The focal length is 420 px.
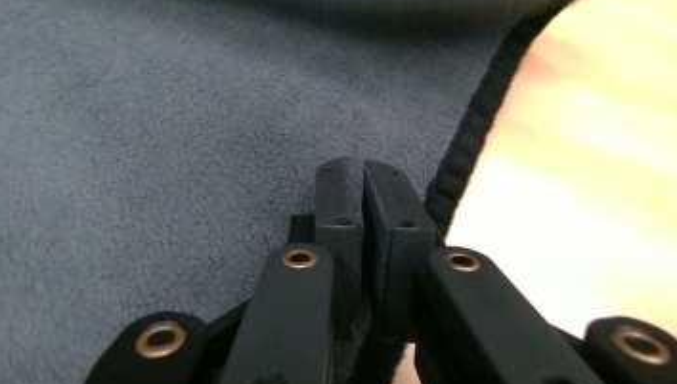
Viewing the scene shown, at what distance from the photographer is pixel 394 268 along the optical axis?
8.0cm

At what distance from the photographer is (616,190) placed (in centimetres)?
14.4

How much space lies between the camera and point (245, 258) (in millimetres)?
107

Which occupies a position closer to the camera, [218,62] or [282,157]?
[282,157]

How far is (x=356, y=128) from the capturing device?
14.3 centimetres

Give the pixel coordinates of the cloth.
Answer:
[109,144]

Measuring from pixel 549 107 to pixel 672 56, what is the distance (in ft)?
0.224

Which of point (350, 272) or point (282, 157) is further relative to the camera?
point (282, 157)

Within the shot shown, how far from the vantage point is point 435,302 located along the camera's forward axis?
69mm

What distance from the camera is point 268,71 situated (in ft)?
0.513

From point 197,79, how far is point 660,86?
180mm

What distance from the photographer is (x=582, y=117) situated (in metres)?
0.156

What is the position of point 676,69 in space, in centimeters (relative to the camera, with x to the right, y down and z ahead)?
(13.7, -5.0, 17.3)

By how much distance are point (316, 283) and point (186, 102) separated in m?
0.101

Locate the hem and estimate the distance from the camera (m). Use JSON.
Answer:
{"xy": [477, 115], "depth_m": 0.144}

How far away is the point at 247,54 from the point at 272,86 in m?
0.020

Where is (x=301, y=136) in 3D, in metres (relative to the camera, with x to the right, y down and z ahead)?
(-0.013, -0.019, 0.138)

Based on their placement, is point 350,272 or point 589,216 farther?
point 589,216

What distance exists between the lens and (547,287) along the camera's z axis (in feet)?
0.414
